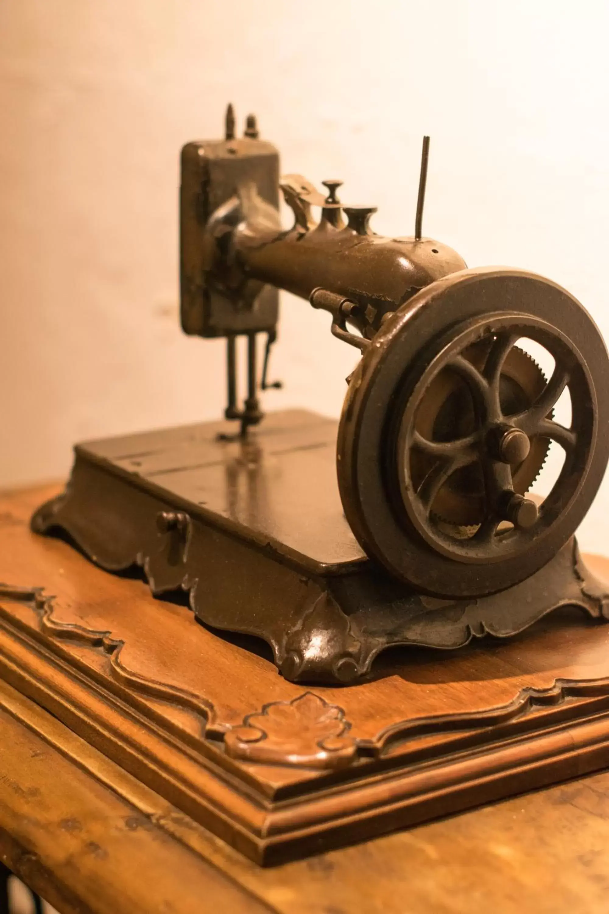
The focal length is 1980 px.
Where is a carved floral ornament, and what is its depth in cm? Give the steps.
Position in the image: (295, 735)
Edges: (225, 737), (352, 737)
Apparent span = 352 − 225 = 127 px
Physical span ≈ 6.7 cm
Depth = focal length × physical span / apparent span = 1980 × 6.7 / 127 = 104.5 cm
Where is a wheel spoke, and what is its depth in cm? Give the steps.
Position in the image: (497, 367)
Edges: (493, 417), (503, 333)
Apparent span = √((503 − 493)² + (417 − 333)²) = 85 px
Physical span ≈ 4.7 cm
Depth = focal length × physical span / apparent span = 1980 × 4.7 / 85 = 109.5 cm
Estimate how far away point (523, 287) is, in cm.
109.6
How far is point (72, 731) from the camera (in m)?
1.132
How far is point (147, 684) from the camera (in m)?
1.108
